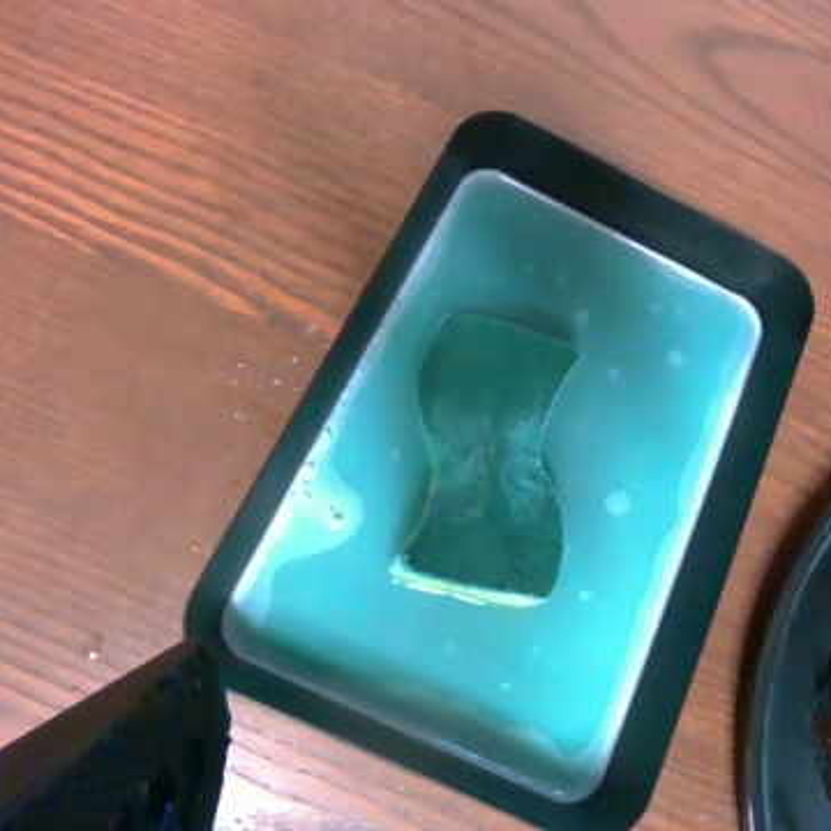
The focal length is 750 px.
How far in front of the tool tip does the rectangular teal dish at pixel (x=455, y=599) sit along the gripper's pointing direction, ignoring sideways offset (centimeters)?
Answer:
18.3 centimeters
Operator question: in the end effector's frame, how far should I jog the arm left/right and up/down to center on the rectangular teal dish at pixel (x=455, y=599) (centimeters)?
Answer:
2.7 centimeters left / 13.9 centimeters down
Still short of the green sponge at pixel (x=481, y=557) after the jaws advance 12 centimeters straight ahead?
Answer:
yep
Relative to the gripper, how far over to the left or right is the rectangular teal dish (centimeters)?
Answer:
2.7 centimeters left
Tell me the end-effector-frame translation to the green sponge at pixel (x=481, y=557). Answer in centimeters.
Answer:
1.5 centimeters left / 10.9 centimeters down / 17.3 centimeters forward
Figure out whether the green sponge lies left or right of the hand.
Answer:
left
